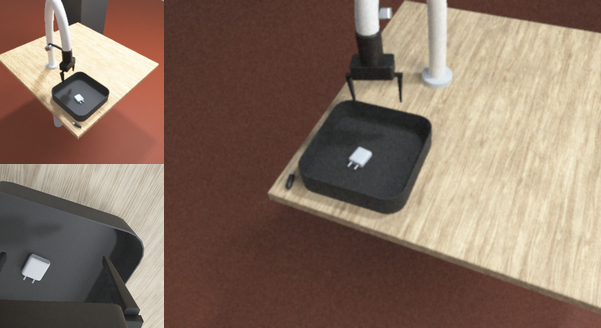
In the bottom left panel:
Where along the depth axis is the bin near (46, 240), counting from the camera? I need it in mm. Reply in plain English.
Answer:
In this image, the depth of the bin near (46, 240) is roughly 297 mm.
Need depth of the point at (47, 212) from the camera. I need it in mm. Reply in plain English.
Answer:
In this image, the depth of the point at (47, 212) is roughly 271 mm.
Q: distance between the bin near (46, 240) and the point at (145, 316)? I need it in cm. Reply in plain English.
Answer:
In the real scene, the bin near (46, 240) and the point at (145, 316) are separated by 33.5 cm, point to point.
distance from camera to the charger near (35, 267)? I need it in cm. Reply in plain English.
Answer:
Measured from the camera, the charger near (35, 267) is 30.5 cm away.
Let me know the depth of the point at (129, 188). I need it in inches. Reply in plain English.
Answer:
The range from the camera to the point at (129, 188) is 10.6 in.
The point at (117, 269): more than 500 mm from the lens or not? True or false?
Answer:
false
